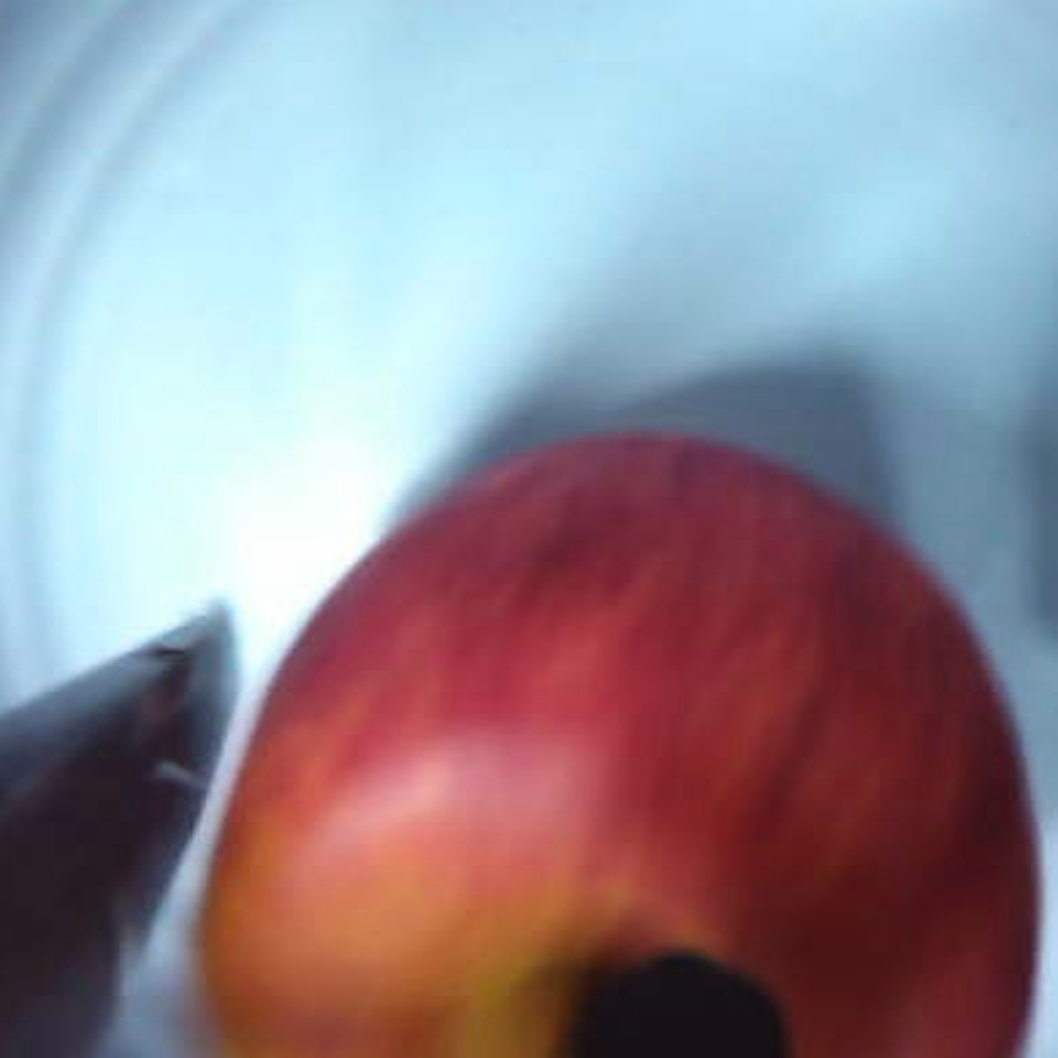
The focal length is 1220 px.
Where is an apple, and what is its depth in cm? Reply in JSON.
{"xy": [636, 706], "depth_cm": 8.1}
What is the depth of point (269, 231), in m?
0.15
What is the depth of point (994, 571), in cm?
14.2
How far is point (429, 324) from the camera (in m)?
0.15
